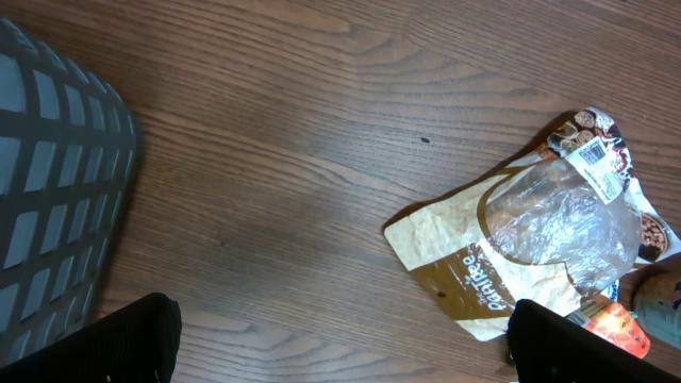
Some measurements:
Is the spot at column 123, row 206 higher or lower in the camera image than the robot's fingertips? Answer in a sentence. The spot at column 123, row 206 is higher in the camera image.
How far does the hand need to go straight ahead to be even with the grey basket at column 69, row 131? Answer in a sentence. Moving straight along its axis, the tool tip reaches the level of the grey basket after 10.5 centimeters.
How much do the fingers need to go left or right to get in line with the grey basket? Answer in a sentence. To line the gripper up with the grey basket, it needs to move 14.3 centimeters left.
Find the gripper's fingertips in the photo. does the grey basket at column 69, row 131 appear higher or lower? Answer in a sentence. The grey basket at column 69, row 131 is higher in the photo.
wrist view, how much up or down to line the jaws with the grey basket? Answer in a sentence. In gripper coordinates, the vertical delta from the gripper's pointing axis to the grey basket is 2.2 centimeters up.
